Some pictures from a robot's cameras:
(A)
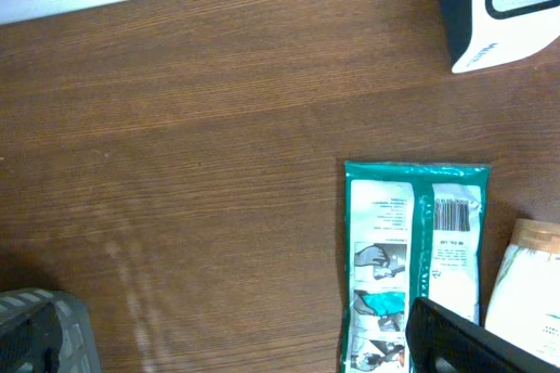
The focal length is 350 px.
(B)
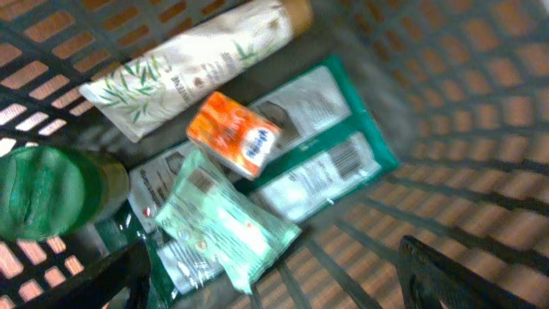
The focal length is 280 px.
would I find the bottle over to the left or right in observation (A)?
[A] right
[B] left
A
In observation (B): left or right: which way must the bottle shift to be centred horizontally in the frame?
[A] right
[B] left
A
